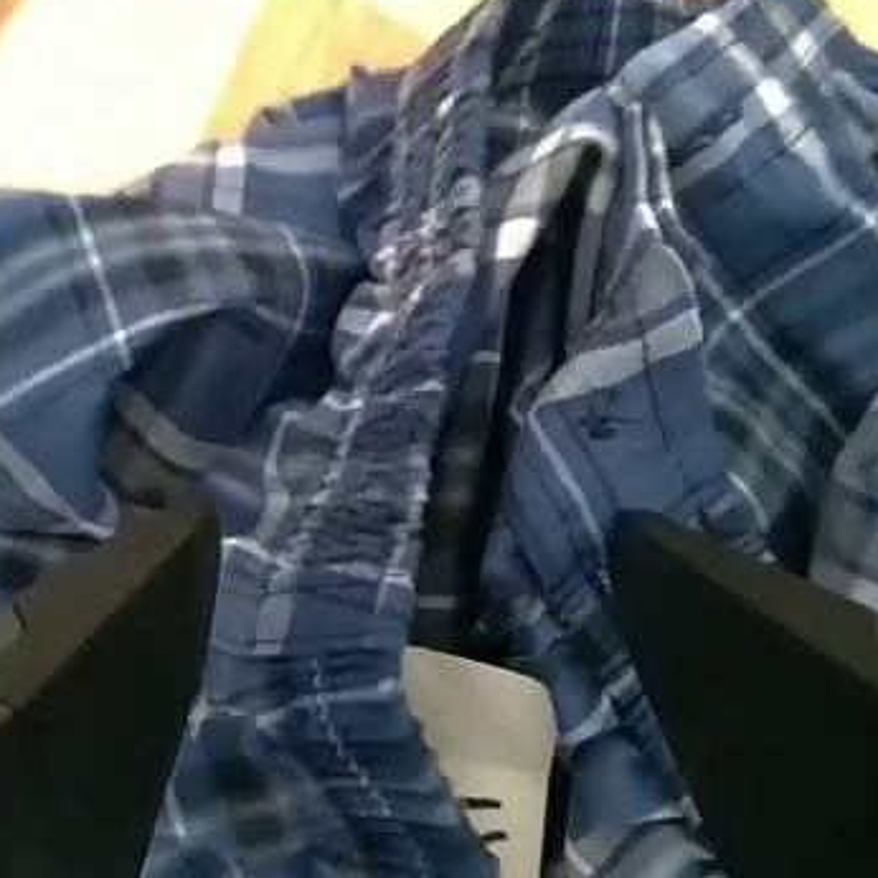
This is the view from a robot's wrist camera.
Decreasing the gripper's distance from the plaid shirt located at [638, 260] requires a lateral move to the right.
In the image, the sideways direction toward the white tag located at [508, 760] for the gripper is right.
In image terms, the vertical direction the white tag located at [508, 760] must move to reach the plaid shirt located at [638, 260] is up.
